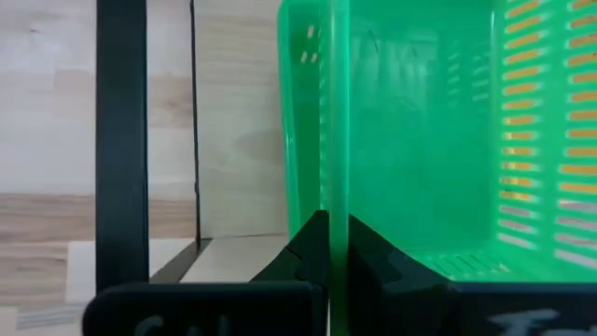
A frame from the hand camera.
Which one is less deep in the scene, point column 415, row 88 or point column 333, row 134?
point column 333, row 134
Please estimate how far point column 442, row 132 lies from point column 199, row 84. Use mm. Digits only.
199
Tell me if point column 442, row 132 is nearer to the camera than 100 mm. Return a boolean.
False
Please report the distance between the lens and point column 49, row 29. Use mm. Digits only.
233
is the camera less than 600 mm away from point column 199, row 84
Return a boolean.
True
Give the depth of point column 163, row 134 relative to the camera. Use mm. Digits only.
242
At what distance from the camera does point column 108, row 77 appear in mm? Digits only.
235
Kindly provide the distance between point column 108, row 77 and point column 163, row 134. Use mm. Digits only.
61
